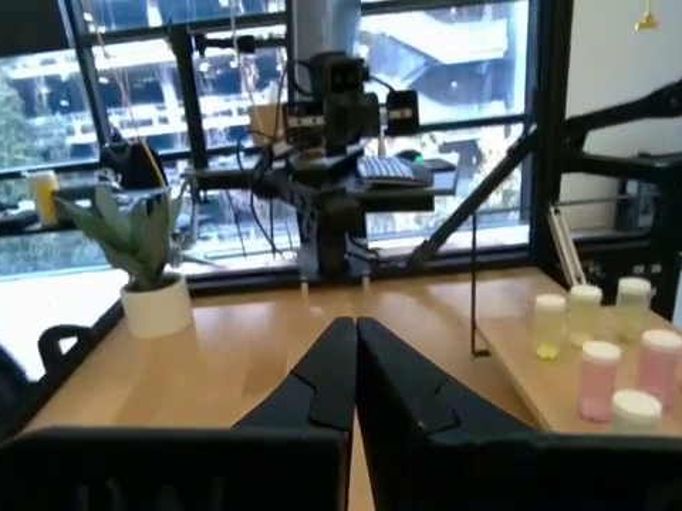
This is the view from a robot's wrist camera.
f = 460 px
nearer of the bottles seen at (661, 366) and the surface at (3, 432): the bottles seen at (661, 366)
estimated depth of the surface at (56, 193): 200.4 centimetres
estimated 3D distance, the bottles seen at (661, 366) to the surface at (117, 345): 65.5 centimetres
range to the surface at (117, 345): 66.2 centimetres
distance the surface at (3, 432) to the surface at (78, 85): 311.7 centimetres
direct distance the surface at (56, 193)–the surface at (334, 274): 177.8 centimetres
the surface at (513, 273) depth (from camera): 81.2 centimetres
